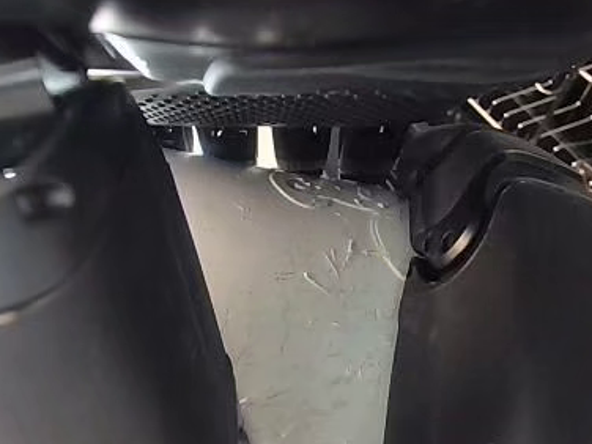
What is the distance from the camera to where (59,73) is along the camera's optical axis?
0.050 metres

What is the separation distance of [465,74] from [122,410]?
0.059 meters

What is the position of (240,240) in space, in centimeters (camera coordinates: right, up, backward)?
(-1.0, -0.3, -8.6)

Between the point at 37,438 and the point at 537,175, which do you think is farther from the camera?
the point at 537,175

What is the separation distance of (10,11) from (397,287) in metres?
0.070

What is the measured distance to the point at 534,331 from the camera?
0.243 feet

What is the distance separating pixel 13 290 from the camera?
0.050 m

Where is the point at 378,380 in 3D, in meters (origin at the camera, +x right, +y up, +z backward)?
(0.014, -0.027, -0.084)

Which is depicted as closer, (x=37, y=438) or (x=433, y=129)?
(x=37, y=438)

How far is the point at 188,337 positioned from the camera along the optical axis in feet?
0.217

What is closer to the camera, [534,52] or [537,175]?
[534,52]

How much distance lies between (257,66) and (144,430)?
4.8cm

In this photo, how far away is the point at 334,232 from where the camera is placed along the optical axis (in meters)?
0.089

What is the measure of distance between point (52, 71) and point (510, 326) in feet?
0.235

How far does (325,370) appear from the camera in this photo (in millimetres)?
82

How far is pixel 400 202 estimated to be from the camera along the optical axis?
92 mm

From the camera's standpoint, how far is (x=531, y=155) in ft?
0.279

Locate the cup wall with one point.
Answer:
(312, 325)
